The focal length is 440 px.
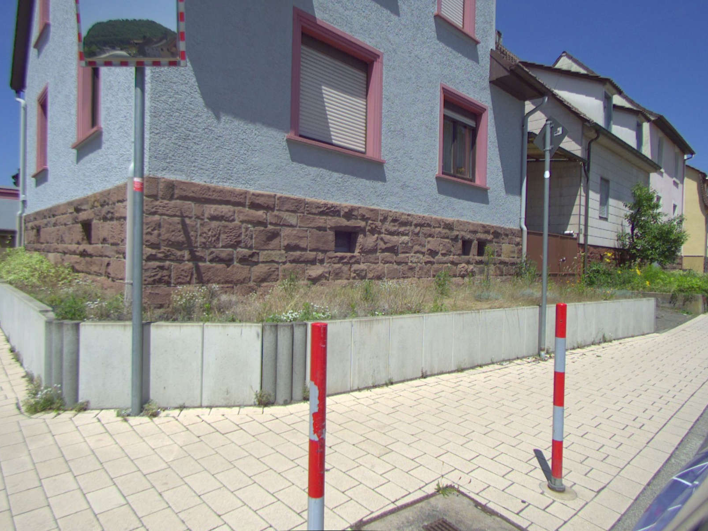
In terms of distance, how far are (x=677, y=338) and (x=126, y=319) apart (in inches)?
352

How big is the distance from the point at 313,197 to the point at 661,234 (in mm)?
14342

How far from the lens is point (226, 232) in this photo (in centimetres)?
519

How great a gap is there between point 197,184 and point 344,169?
8.05 feet

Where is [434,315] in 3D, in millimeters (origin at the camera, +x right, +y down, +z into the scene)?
(885, 534, 4942)

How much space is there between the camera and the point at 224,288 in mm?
5135

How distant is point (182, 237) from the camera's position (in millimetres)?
4796

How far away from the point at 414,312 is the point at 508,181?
6760mm

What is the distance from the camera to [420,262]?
26.1ft

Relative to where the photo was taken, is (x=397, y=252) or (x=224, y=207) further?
(x=397, y=252)

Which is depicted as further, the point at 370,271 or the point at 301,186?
the point at 370,271

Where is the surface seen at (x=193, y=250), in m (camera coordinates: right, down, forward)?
(-1.82, -0.16, 4.89)

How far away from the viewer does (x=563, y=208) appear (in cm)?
1424

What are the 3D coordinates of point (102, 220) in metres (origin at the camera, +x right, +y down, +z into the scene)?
(-3.36, -0.58, 5.70)

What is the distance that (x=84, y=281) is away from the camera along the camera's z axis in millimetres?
6410

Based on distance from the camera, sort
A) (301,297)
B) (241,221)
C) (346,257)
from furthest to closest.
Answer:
(346,257) → (241,221) → (301,297)

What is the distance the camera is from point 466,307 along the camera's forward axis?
218 inches

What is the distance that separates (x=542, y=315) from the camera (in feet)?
20.7

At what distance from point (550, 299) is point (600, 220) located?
32.4ft

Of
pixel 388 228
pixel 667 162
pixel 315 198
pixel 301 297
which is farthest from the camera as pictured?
pixel 667 162

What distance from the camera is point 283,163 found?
5855mm

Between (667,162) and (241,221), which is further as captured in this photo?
(667,162)

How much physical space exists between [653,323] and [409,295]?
18.6 ft
